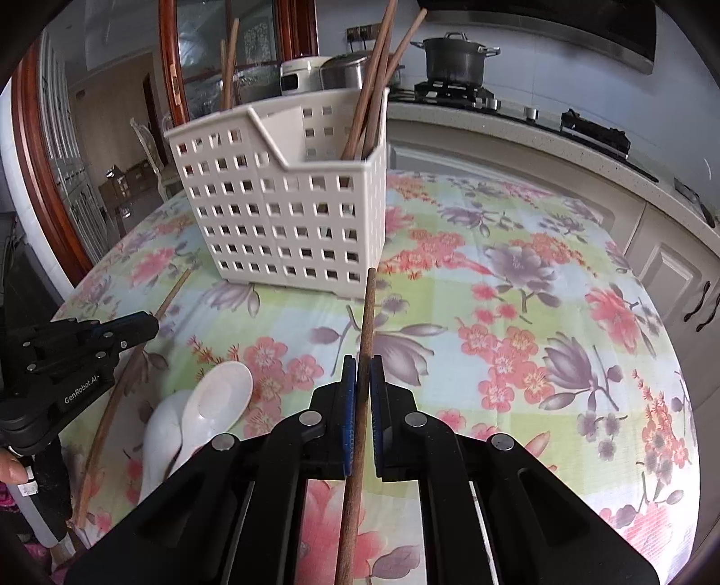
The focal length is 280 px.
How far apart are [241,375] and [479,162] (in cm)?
64.5

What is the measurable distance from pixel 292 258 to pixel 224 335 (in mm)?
81

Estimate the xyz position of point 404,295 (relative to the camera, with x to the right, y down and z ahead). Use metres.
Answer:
(0.034, -0.001, 0.220)

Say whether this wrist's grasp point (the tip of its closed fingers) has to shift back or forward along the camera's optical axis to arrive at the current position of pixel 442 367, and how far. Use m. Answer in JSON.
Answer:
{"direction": "forward", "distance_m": 0.042}

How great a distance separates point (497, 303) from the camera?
0.686ft

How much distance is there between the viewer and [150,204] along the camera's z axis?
9.043 feet

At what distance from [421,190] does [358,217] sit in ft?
0.815

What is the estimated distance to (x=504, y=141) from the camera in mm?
475

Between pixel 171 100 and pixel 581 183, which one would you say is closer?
pixel 581 183

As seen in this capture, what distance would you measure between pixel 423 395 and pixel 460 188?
33.4 cm

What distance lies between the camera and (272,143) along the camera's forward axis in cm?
13.6

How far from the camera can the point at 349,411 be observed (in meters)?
0.086

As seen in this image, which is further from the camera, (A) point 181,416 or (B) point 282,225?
(B) point 282,225

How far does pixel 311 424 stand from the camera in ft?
0.252

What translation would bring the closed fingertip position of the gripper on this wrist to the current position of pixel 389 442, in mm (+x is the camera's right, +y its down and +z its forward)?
(7, 6, -56)

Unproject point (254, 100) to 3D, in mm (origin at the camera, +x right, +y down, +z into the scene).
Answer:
(-602, -1104, 1183)

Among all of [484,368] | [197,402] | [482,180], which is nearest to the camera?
[197,402]

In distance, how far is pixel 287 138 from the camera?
7.03 inches

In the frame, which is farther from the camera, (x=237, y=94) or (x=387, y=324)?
(x=237, y=94)

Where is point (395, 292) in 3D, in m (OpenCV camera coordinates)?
(0.027, -0.004, 0.224)

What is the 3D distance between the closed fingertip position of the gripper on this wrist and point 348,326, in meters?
0.074

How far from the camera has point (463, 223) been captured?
0.989 feet

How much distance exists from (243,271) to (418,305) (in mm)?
149

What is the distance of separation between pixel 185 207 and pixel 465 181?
484 mm

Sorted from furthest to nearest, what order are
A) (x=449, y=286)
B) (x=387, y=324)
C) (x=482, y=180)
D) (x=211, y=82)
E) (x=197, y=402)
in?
(x=211, y=82), (x=482, y=180), (x=449, y=286), (x=387, y=324), (x=197, y=402)

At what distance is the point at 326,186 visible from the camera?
0.504 feet

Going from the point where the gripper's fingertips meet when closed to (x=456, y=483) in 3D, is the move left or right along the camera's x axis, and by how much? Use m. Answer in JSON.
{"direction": "right", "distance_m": 0.022}
